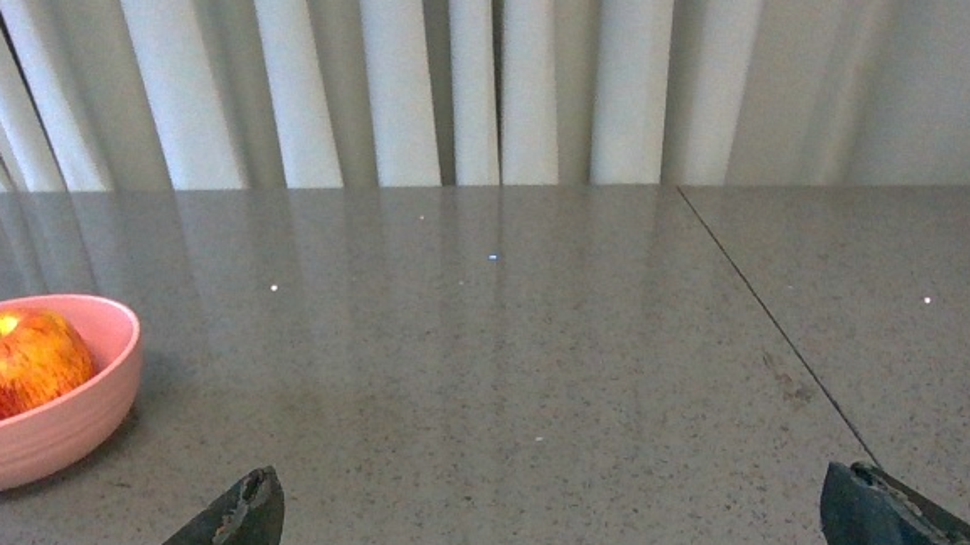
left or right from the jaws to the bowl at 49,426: Left
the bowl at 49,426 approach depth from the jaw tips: 7 in
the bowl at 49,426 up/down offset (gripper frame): 5 in down
